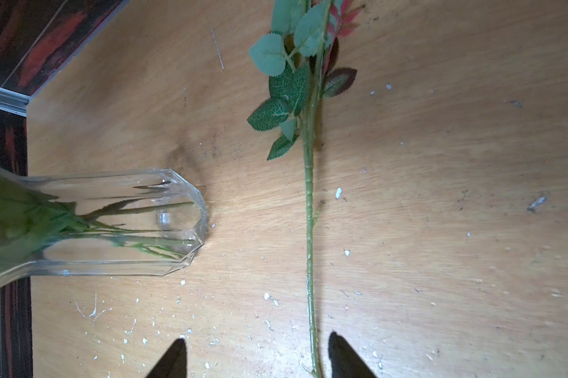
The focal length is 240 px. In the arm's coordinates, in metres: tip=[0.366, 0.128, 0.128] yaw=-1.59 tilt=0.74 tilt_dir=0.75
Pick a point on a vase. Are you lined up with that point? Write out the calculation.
Vase: at (103, 234)
Spot straight below the gripper: (332, 286)
Gap right in the image ≈ -0.157 m
Gap up in the image ≈ 0.038 m
Image right, in the arm's axes = (cos(yaw), sin(yaw)) = (cos(-1.59), sin(-1.59)) = (-0.019, -1.000)
Image up, in the arm's axes = (-sin(yaw), cos(yaw)) = (1.000, -0.019)
Move = gap right * image right + gap up * image up = -0.157 * (-0.019, -1.000) + 0.038 * (1.000, -0.019) = (0.041, 0.156) m
Target = tip + move = (0.366, 0.128) + (0.041, 0.156) = (0.407, 0.284) m
Length of the move = sqrt(0.041^2 + 0.156^2) = 0.161 m
Lined up (within 0.02 m)? 0.161 >= 0.02, so no
